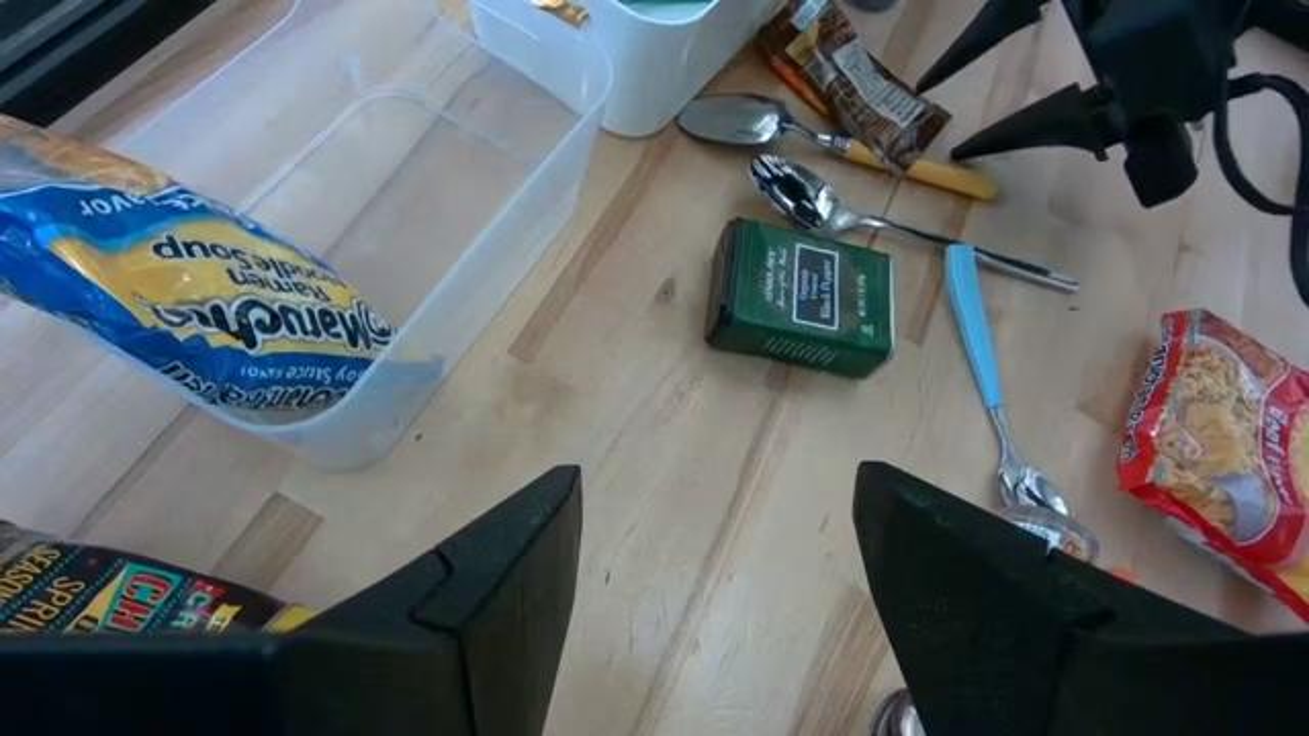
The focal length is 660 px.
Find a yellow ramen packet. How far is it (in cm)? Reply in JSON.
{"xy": [133, 258], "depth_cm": 17.9}
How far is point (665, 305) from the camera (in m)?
0.321
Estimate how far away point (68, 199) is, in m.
0.172
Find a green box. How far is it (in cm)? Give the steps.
Location: (802, 287)
Endpoints: (711, 279), (891, 318)
Size in pixels = sqrt((891 - 711)^2 + (318 - 279)^2) = 184 px
True size: about 8.5 cm
Distance from the camera = focal length * true size / size in pixels = 660 * 8.5 / 184 = 30.5 cm
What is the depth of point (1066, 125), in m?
0.352
